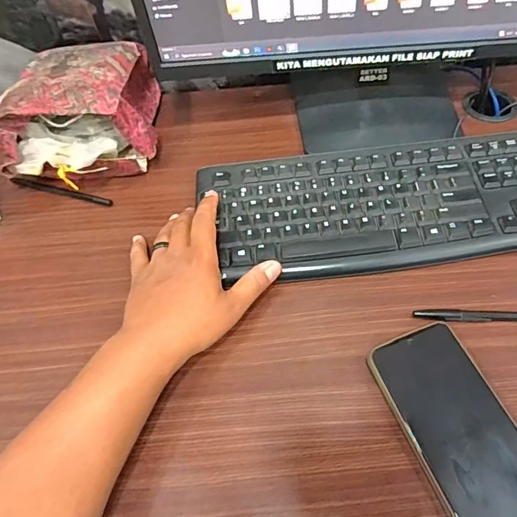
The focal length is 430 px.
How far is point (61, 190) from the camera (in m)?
0.492
